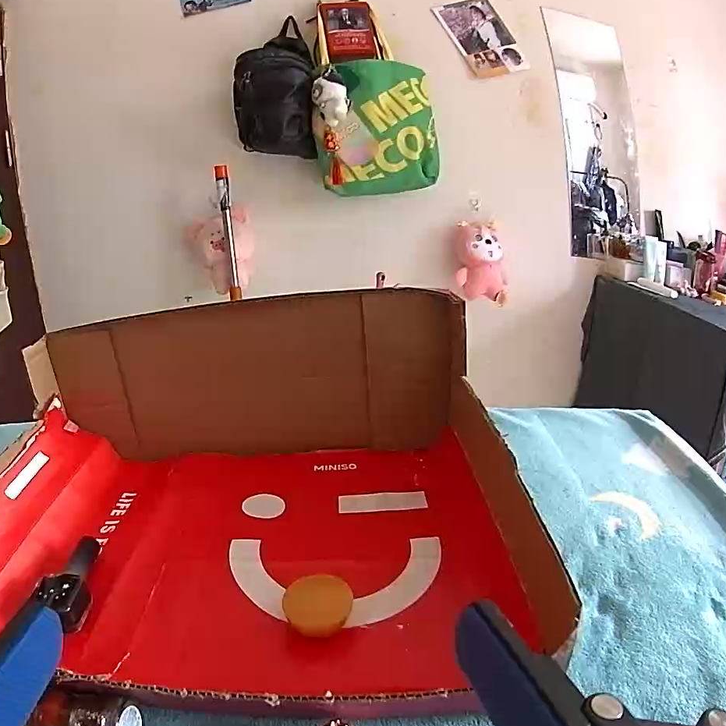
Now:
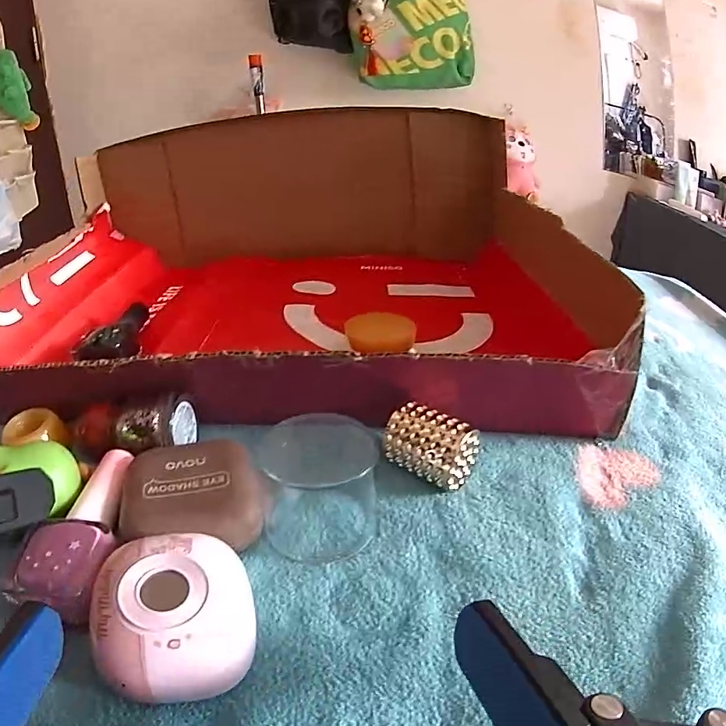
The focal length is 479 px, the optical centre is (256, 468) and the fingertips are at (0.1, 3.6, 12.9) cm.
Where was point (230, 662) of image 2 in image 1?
out of view
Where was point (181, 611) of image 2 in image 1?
out of view
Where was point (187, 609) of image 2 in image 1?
out of view
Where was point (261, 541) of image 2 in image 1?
out of view
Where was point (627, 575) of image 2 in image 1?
out of view
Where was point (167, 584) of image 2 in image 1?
out of view
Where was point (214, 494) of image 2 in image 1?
out of view
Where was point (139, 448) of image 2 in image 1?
out of view
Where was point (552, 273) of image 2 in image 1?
[499, 506]
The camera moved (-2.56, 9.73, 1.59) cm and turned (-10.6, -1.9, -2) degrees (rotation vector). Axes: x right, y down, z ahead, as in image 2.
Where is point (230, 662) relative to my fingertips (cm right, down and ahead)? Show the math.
Match in image 1: out of view, so can't triangulate
Depth ~ 11.1 cm
Right of the camera ~ -0.7 cm
Down from the camera ~ 4.8 cm
Offset = (right, down, depth) - fingertips = (-0.7, 4.8, 11.1) - (0.1, 3.6, 12.9) = (-0.8, 1.2, -1.8) cm
Between the fingers? yes
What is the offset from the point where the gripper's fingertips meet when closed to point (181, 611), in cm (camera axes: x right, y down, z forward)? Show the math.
Match in image 1: out of view, so can't triangulate
Depth ~ 11.6 cm
Right of the camera ~ -1.9 cm
Down from the camera ~ 3.6 cm
Offset = (right, down, depth) - fingertips = (-1.9, 3.6, 11.6) - (0.1, 3.6, 12.9) = (-2.0, 0.0, -1.3) cm
Between the fingers? maybe
